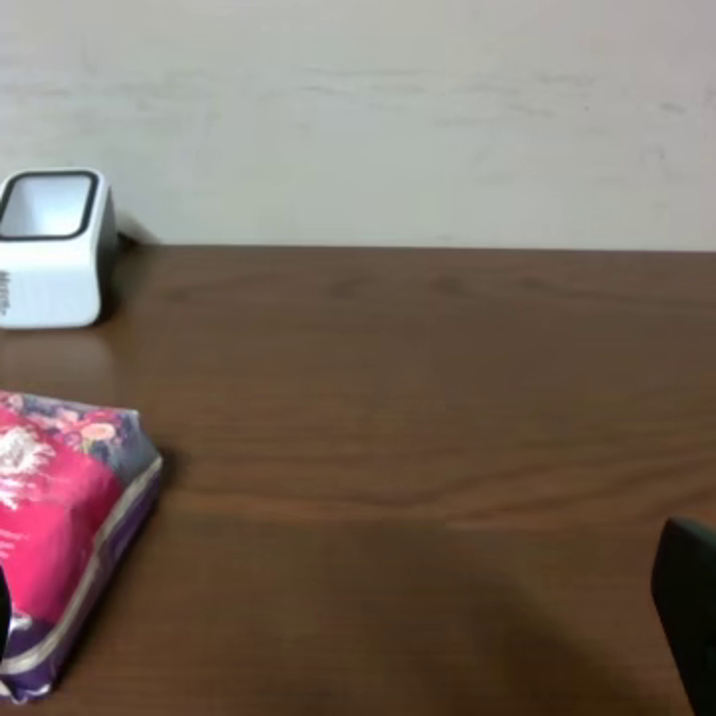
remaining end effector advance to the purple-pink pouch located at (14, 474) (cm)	14.5
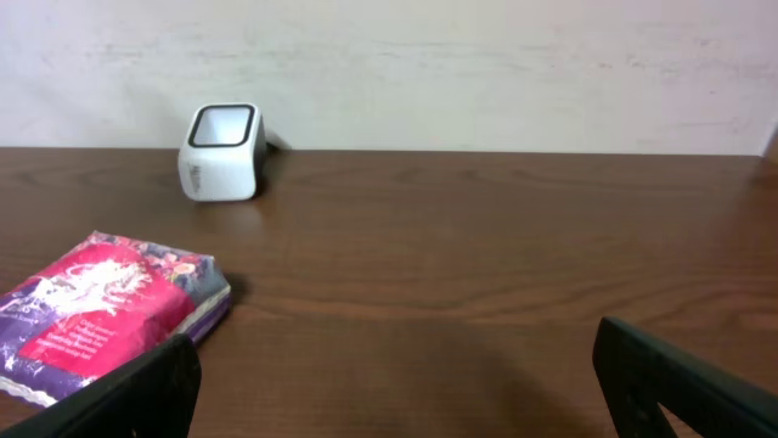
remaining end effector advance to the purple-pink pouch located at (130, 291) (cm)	14.4
